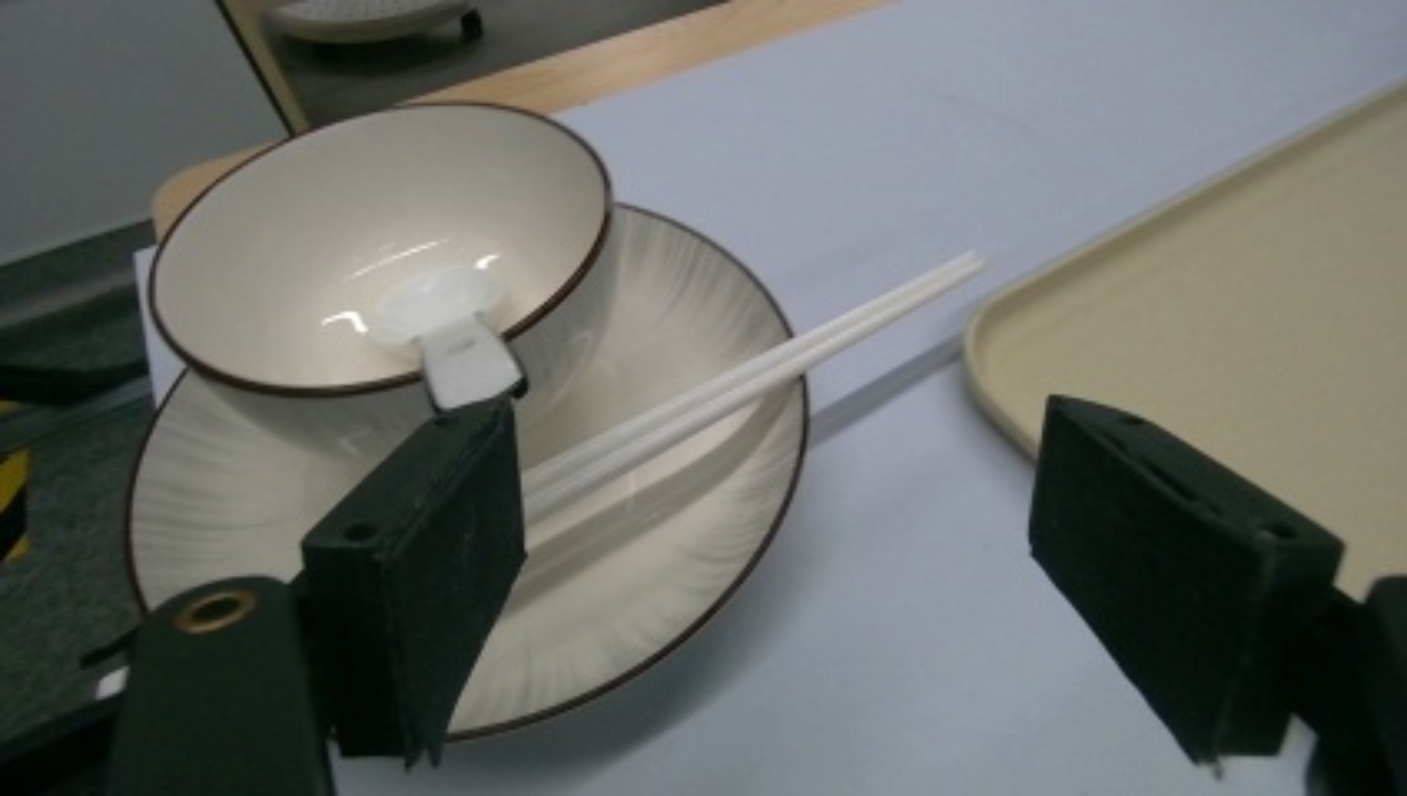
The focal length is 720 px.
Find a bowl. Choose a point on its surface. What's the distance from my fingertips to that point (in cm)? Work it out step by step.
Where the fingertips would meet: at (765, 446), depth ≈ 11.4 cm
Bowl: at (423, 190), depth ≈ 22.5 cm
Forward = object depth - fingertip depth = 22.5 - 11.4 = 11.1 cm
Right of the fingertips ≈ -9.8 cm
Down from the fingertips ≈ -7.3 cm
Straight-line distance = √(forward² + right² + down²) = √(11.1² + (-9.8)² + (-7.3)²) = 16.5 cm
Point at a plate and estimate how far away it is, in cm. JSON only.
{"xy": [642, 555], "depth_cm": 19.5}
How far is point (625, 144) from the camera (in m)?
0.33
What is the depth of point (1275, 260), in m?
0.27
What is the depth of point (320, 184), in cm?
21.2
